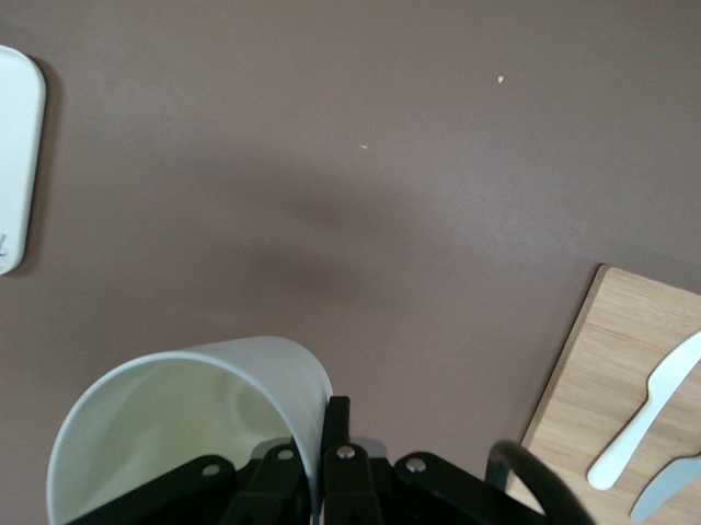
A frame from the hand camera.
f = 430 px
(1) Looking at this photo, what's the depth of the point at (71, 450)? Round it. Spell it out.
Solution: twelve centimetres
(2) Range to the point at (613, 173)? Round it. Spell it out.
Solution: thirty-five centimetres
(3) What is the Euclidean distance between the point at (272, 127) and the point at (425, 113)? Round it. Spell it out.
Solution: fourteen centimetres
(4) Which lies at the greater depth: the point at (157, 398) or the point at (272, 127)?
Solution: the point at (272, 127)
(5) If I'm looking through this camera, how far away is the point at (682, 185)? Round it. Spell it out.
Solution: thirty-five centimetres
(6) Estimate depth: the point at (130, 268). Round it. Spell it out.
Solution: forty-two centimetres
